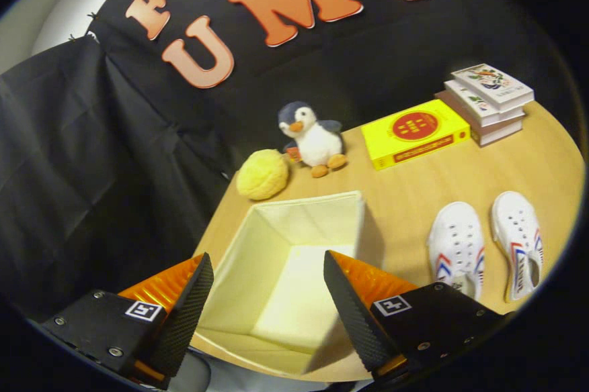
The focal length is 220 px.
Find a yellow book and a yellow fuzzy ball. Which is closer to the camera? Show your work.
Yellow book: pixel (413, 132), depth ≈ 44.0 cm
Yellow fuzzy ball: pixel (262, 174), depth ≈ 59.5 cm
Comparison: 44.0 < 59.5
Closer to the camera: yellow book
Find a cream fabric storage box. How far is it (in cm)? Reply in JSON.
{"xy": [297, 220], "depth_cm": 34.0}
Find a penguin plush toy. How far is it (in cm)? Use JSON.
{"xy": [312, 139], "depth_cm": 56.0}
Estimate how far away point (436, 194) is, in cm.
32.4
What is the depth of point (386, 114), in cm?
68.1
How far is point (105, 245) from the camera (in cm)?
71.3
